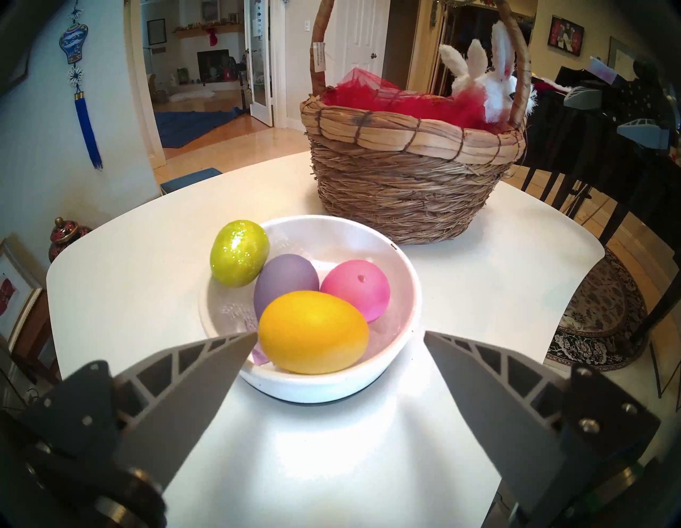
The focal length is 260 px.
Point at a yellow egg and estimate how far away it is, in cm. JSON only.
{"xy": [310, 332], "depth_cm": 11.2}
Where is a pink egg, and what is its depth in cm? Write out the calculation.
Location: (358, 283)
Edge pixels: (333, 268), (387, 304)
Apparent size = sqrt((387 - 333)^2 + (304 - 268)^2) = 65 px
Real size: about 3.8 cm
Distance = focal length * real size / apparent size = 260 * 3.8 / 65 = 15.2 cm
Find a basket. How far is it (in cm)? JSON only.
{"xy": [412, 178], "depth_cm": 21.7}
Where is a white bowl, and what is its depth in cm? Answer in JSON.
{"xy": [329, 240], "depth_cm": 21.9}
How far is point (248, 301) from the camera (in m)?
0.168
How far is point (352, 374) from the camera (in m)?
0.119
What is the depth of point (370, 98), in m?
0.301
